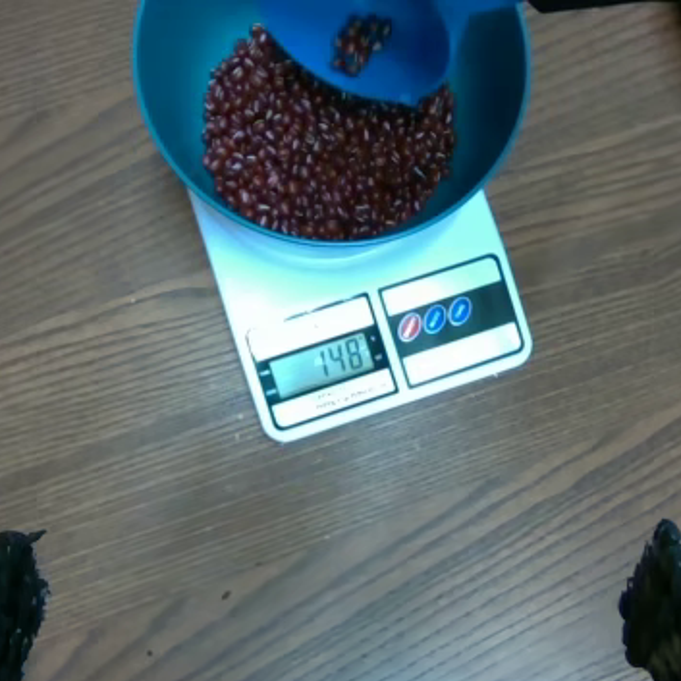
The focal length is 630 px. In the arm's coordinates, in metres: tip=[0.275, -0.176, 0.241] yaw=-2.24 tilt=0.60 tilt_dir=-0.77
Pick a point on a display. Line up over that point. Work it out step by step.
Display: pixel (334, 359)
Going straight down, the gripper lands at: (312, 476)
Error right in the image ≈ 0.011 m
Error up in the image ≈ 0.062 m
Image right, in the arm's axes = (cos(yaw), sin(yaw)) = (cos(-2.24), sin(-2.24)) = (-0.620, -0.784)
Image up, in the arm's axes = (-sin(yaw), cos(yaw)) = (0.784, -0.620)
Move = error right × image right + error up × image up = 0.011 × (-0.620, -0.784) + 0.062 × (0.784, -0.620) = (0.042, -0.047) m
Target = tip + move = (0.275, -0.176) + (0.042, -0.047) = (0.317, -0.223) m
Distance to move = √(0.042² + (-0.047)²) = 0.063 m
Lined up already (within 0.02 m)? 0.063 ≥ 0.02, so no
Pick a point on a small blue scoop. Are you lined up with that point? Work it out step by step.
Small blue scoop: pixel (404, 74)
Going straight down, the gripper lands at: (312, 476)
Error right in the image ≈ 0.038 m
Error up in the image ≈ 0.191 m
Image right, in the arm's axes = (cos(yaw), sin(yaw)) = (cos(-2.24), sin(-2.24)) = (-0.620, -0.784)
Image up, in the arm's axes = (-sin(yaw), cos(yaw)) = (0.784, -0.620)
Move = error right × image right + error up × image up = 0.038 × (-0.620, -0.784) + 0.191 × (0.784, -0.620) = (0.126, -0.148) m
Target = tip + move = (0.275, -0.176) + (0.126, -0.148) = (0.401, -0.324) m
Distance to move = √(0.126² + (-0.148)²) = 0.194 m
Lined up (within 0.02 m)? 0.194 ≥ 0.02, so no
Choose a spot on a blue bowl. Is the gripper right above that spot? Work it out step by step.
Blue bowl: pixel (188, 31)
Going straight down, the gripper lands at: (312, 476)
Error right in the image ≈ -0.063 m
Error up in the image ≈ 0.207 m
Image right, in the arm's axes = (cos(yaw), sin(yaw)) = (cos(-2.24), sin(-2.24)) = (-0.620, -0.784)
Image up, in the arm's axes = (-sin(yaw), cos(yaw)) = (0.784, -0.620)
Move = error right × image right + error up × image up = -0.063 × (-0.620, -0.784) + 0.207 × (0.784, -0.620) = (0.201, -0.079) m
Target = tip + move = (0.275, -0.176) + (0.201, -0.079) = (0.476, -0.255) m
Distance to move = √(0.201² + (-0.079)²) = 0.216 m
Lined up (within 0.02 m)? 0.216 ≥ 0.02, so no
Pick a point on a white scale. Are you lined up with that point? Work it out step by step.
White scale: pixel (377, 325)
Going straight down, the gripper lands at: (312, 476)
Error right in the image ≈ 0.033 m
Error up in the image ≈ 0.081 m
Image right, in the arm's axes = (cos(yaw), sin(yaw)) = (cos(-2.24), sin(-2.24)) = (-0.620, -0.784)
Image up, in the arm's axes = (-sin(yaw), cos(yaw)) = (0.784, -0.620)
Move = error right × image right + error up × image up = 0.033 × (-0.620, -0.784) + 0.081 × (0.784, -0.620) = (0.043, -0.076) m
Target = tip + move = (0.275, -0.176) + (0.043, -0.076) = (0.318, -0.252) m
Distance to move = √(0.043² + (-0.076)²) = 0.087 m
Lined up (within 0.02 m)? 0.087 ≥ 0.02, so no
